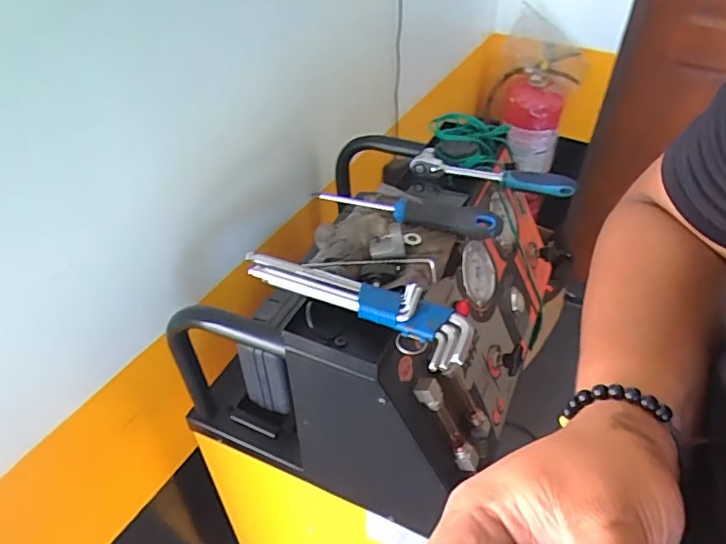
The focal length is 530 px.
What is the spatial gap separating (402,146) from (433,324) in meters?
0.39

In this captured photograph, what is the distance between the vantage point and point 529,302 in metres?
0.72

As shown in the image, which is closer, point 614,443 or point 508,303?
point 614,443

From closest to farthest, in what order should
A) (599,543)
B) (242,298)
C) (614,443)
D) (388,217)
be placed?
1. (599,543)
2. (614,443)
3. (388,217)
4. (242,298)

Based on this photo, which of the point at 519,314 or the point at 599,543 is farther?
the point at 519,314

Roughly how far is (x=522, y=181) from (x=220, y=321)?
35.7 centimetres

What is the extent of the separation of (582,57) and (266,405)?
1.13m

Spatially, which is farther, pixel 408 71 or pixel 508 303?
pixel 408 71

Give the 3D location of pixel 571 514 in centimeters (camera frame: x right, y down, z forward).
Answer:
(7.1, 8.3, 18.3)

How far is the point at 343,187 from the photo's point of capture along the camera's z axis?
879mm

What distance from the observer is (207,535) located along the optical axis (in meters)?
1.08

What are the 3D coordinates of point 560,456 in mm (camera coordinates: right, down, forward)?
(75, 70, 203)

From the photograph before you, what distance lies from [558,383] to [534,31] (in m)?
0.99

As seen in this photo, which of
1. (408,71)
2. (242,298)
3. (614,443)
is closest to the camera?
(614,443)

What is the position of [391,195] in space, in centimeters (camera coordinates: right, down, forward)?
(3.0, -8.3, 57.9)

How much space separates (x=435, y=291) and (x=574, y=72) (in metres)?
1.00

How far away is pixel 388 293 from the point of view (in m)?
0.47

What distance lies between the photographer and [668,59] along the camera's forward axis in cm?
132.3

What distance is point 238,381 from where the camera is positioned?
68.0 centimetres

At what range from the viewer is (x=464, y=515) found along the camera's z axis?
19.9 centimetres

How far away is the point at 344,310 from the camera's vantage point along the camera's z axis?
47.3cm

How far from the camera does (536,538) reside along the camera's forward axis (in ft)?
0.62

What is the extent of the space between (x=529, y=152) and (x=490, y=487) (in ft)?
4.19
